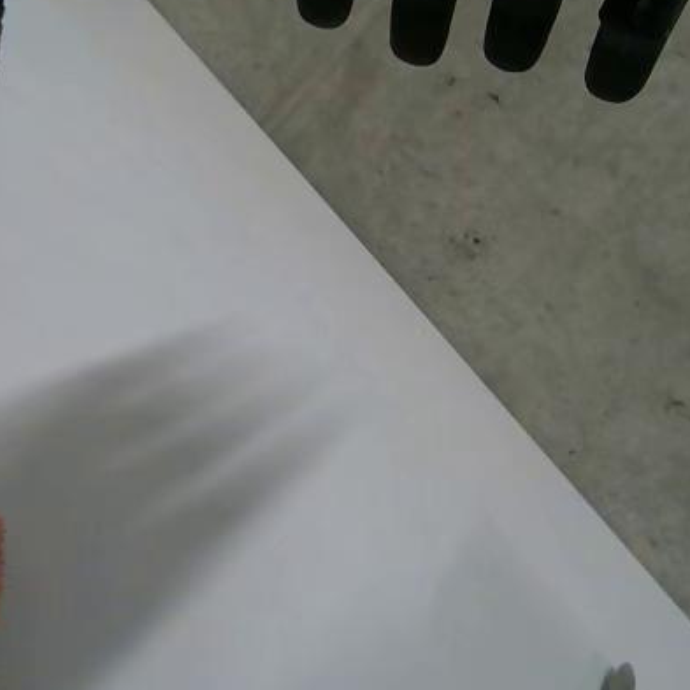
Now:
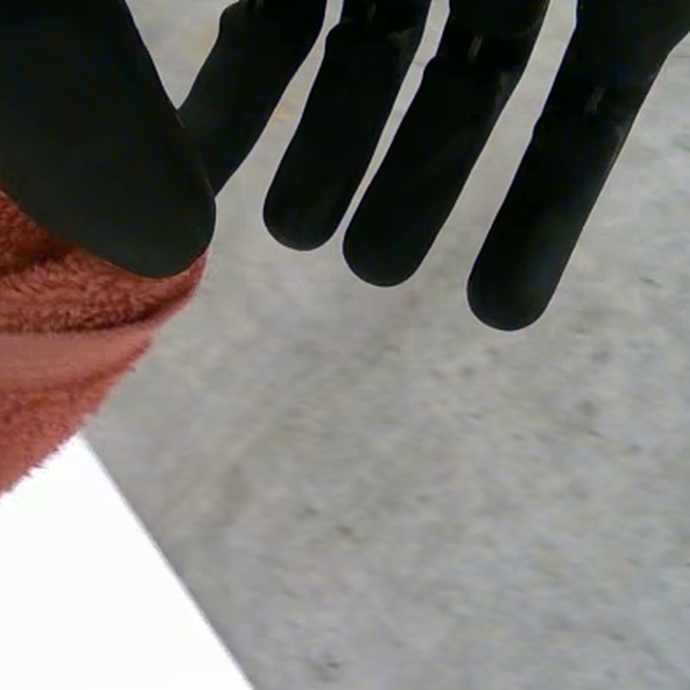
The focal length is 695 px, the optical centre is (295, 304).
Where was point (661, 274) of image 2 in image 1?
out of view
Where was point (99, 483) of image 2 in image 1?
[204, 71]
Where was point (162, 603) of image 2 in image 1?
[289, 186]
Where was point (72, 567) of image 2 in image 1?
[194, 139]
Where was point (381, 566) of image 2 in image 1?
[537, 131]
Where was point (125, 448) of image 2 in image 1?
[226, 39]
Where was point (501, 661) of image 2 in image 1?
[675, 217]
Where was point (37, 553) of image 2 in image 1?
[156, 119]
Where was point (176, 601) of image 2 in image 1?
[302, 188]
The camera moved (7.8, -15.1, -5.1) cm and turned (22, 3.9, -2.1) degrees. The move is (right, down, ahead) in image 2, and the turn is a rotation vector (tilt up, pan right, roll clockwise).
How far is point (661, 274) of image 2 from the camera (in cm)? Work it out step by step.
Same point in image 1: out of view, so can't triangulate
Estimated depth ≈ 58.0 cm
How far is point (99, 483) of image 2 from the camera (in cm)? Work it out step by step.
Same point in image 1: (204, 71)
Lens distortion: small
Without the rotation = (204, 71) rotated by (-22, -3.9, 2.1) degrees = (164, 341)
Disparity in y = 341 − 483 = -142 px
Pixels from centre = 341 − 304 = 37 px
Depth = (focal length × move down − pixels from centre × move ahead) ÷ disparity = (695 × (-15.1) − 37 × (-5.1)) ÷ (-142) = (-10494.5 − (-188.7)) ÷ (-142) = -10305.8 ÷ (-142) = 72.6 cm
